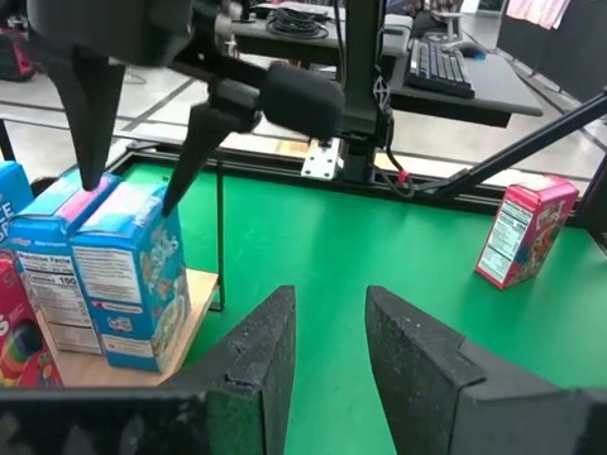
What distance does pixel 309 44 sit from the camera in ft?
3.17

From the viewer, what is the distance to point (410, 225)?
0.58 metres

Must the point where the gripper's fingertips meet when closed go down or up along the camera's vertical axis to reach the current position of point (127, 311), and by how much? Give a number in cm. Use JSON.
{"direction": "down", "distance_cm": 3.5}

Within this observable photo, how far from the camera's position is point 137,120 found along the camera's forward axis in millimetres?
3042

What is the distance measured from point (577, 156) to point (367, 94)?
3.28 meters

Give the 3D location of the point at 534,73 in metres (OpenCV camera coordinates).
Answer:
(2.679, -1.785, 4.795)

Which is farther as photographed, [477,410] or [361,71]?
[361,71]

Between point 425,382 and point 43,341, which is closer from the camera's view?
point 425,382

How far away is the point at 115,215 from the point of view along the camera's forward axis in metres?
0.25

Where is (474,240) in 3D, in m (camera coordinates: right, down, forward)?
(0.236, 0.018, 0.568)

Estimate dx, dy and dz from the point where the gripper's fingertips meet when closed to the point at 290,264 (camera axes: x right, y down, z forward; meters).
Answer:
(-0.024, 0.025, 0.384)

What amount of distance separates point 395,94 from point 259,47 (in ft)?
1.15

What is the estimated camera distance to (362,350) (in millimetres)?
396

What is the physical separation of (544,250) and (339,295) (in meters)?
0.25

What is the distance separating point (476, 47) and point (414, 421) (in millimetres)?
1547

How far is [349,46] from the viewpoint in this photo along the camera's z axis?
49.2 centimetres

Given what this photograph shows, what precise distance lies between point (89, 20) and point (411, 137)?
3231 millimetres

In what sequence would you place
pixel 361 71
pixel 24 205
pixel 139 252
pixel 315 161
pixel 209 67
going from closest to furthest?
pixel 209 67
pixel 139 252
pixel 24 205
pixel 361 71
pixel 315 161

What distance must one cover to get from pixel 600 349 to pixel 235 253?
1.339ft

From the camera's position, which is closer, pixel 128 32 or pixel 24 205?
pixel 128 32

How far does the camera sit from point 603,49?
3.69 metres

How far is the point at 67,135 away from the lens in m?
2.68

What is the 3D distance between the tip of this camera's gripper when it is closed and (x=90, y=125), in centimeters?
16.8

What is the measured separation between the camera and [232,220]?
0.56 m

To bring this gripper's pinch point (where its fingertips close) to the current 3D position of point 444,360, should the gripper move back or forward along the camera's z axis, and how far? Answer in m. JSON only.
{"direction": "back", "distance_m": 0.044}

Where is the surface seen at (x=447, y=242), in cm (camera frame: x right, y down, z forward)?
(19.5, 2.0, 56.0)

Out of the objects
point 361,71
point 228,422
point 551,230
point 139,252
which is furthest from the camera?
point 361,71
